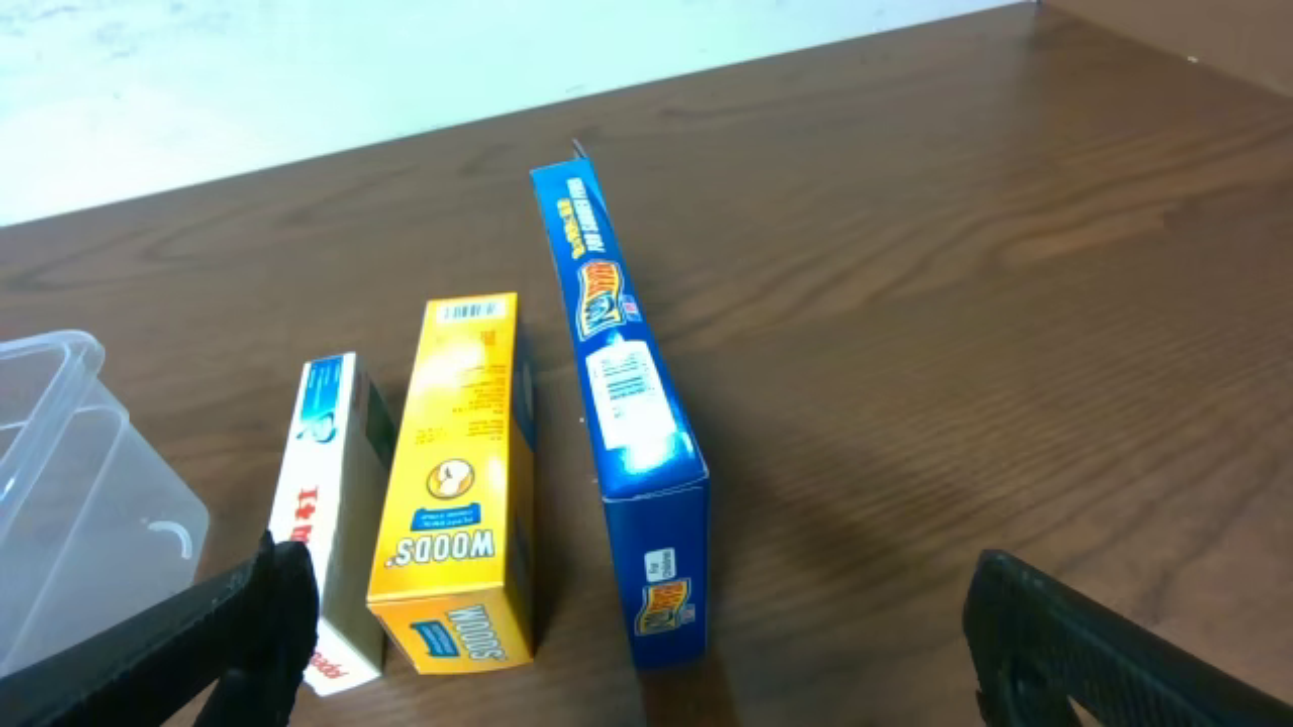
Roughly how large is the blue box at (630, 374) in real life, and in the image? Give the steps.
Physical size ≈ 19.4 cm
Opposite edges: (585, 157), (690, 659)
Size in pixels = sqrt((690 - 585)^2 + (659 - 157)^2) = 513 px
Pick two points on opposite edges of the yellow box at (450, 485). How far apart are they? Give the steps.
Physical size ≈ 14.7 cm
Opposite edges: (450, 299), (450, 671)
Size in pixels = 671 - 299 = 372 px
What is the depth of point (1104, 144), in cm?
41.9
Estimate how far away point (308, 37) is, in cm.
49.6
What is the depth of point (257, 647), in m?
0.08
